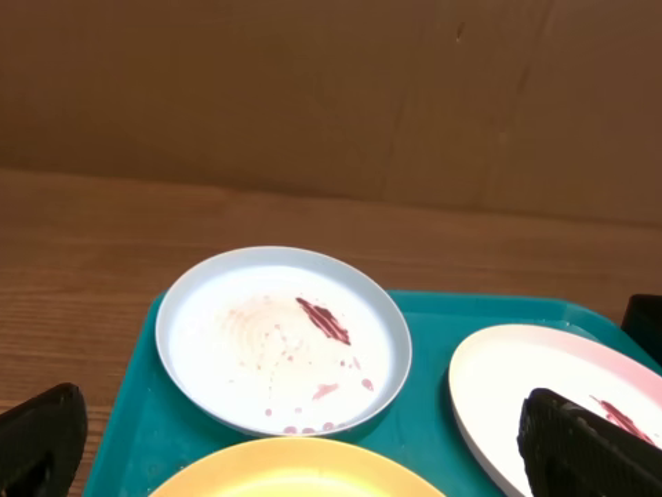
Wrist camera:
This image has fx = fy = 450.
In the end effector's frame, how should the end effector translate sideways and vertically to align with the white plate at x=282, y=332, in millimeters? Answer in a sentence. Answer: The sideways and vertical offset from the gripper's axis to the white plate at x=282, y=332 is 17 millimeters left and 134 millimeters down.
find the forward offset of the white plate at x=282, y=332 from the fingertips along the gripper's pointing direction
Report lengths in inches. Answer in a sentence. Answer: Projected onto the approach axis, the distance from the fingertips to the white plate at x=282, y=332 comes to 8.2 inches.
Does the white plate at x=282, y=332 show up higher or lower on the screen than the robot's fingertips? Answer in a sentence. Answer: In the picture, the white plate at x=282, y=332 appears higher than the robot's fingertips.
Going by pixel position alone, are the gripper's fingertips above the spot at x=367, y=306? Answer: No.
